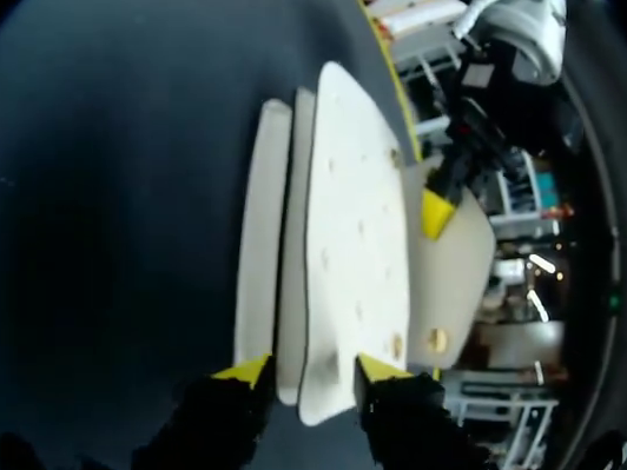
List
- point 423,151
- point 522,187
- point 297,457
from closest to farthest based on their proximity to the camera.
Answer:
point 297,457 → point 522,187 → point 423,151

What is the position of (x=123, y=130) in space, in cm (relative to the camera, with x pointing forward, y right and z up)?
(9.2, -9.5, 5.7)

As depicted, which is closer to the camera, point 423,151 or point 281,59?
point 281,59

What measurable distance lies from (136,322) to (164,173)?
0.07 meters

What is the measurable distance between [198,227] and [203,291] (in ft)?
0.11

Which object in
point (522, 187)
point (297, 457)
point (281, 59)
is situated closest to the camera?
point (297, 457)

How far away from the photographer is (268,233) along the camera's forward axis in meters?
0.14

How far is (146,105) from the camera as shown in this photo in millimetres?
102

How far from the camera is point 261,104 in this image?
16.5 cm

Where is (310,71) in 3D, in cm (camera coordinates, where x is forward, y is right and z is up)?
(22.2, -0.3, 17.2)

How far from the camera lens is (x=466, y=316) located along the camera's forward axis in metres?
0.16

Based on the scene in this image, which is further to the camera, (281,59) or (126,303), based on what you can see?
(281,59)

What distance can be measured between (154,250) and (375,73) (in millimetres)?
443

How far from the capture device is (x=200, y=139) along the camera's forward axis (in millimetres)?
127

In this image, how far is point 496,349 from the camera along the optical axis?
2.82m

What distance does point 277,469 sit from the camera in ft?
0.40

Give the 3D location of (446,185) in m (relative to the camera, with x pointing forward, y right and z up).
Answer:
(0.177, 0.104, 0.042)

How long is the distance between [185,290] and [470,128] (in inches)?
8.78

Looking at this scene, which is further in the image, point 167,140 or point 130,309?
point 167,140

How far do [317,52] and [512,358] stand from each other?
433.1cm

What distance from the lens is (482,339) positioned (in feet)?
9.91

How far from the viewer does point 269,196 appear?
150 mm

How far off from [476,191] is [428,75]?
3.45 m
